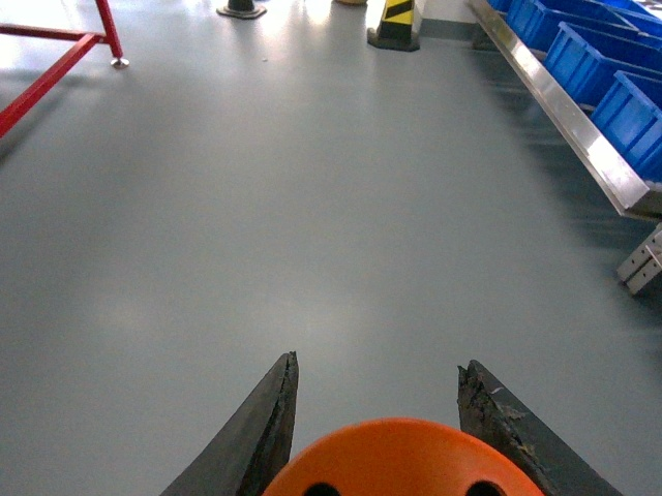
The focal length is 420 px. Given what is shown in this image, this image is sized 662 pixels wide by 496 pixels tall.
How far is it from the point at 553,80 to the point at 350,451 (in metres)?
1.930

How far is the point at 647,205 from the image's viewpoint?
122.1 cm

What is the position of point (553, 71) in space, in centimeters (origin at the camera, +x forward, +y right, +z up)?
(169.2, 89.8, 76.9)

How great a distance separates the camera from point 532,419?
0.082m

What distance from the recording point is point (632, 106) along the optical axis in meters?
1.293

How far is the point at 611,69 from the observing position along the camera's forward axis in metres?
1.456

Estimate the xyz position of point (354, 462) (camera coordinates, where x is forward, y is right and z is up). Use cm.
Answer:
(6.4, 0.3, -3.2)

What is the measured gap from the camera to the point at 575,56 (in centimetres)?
156.5

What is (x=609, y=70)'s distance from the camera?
4.789ft

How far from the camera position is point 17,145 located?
1.641 m

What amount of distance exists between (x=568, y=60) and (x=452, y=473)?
195.4cm

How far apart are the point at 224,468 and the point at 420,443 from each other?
31 millimetres

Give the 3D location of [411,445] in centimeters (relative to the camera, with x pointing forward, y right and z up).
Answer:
(6.4, 1.2, -2.9)

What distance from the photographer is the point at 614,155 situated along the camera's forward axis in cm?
129.3

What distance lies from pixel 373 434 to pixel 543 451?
28 mm

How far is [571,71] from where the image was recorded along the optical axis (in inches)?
62.28

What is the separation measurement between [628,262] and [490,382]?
1620 mm

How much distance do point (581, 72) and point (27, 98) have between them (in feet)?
6.976
